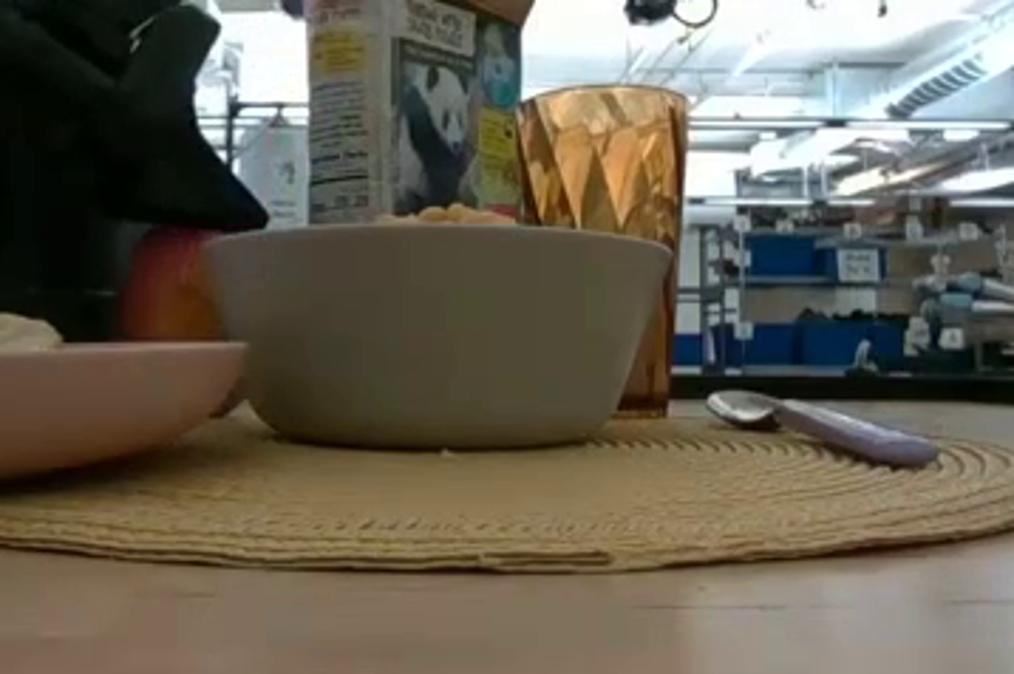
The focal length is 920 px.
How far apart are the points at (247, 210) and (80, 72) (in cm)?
9.7
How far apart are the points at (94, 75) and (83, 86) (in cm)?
0.8
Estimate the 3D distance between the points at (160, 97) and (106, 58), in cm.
8.0
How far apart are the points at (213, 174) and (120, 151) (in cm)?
7.2
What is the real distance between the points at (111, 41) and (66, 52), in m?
0.020
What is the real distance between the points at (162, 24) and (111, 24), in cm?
6.9
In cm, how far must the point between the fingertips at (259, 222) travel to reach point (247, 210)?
1.4
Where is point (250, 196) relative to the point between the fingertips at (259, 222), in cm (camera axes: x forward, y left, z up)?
-1.1, 0.2, 1.2
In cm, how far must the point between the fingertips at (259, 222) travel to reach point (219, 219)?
2.5
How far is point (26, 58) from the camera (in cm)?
37.3
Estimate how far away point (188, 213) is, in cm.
42.1
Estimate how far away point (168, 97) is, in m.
0.334
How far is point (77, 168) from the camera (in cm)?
41.8
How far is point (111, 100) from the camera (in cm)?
32.9
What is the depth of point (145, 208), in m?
0.427
